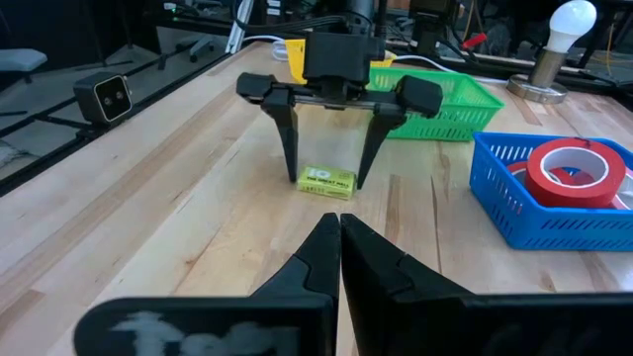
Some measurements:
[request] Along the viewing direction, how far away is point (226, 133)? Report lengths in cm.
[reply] 39 centimetres
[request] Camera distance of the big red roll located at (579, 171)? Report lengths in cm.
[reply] 27 centimetres
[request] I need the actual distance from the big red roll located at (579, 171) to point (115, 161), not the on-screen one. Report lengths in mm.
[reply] 426 millimetres
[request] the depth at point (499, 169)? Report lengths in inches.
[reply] 11 inches
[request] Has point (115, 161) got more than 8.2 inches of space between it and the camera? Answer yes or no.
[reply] yes
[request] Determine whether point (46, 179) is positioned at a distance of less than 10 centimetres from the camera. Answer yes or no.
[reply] no
